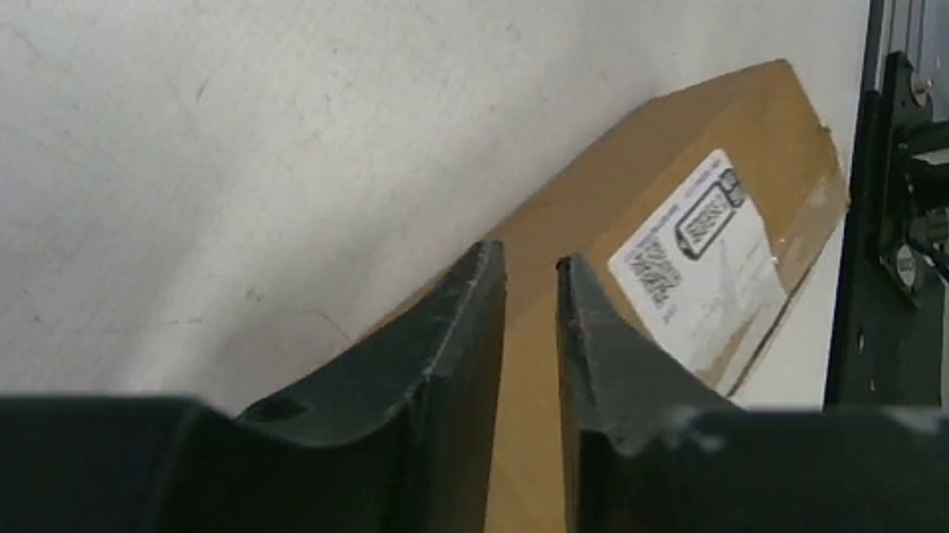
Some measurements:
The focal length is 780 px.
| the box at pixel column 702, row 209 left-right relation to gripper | Right. |
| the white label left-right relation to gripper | Right. |
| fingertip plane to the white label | 49mm. |
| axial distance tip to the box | 71mm. |
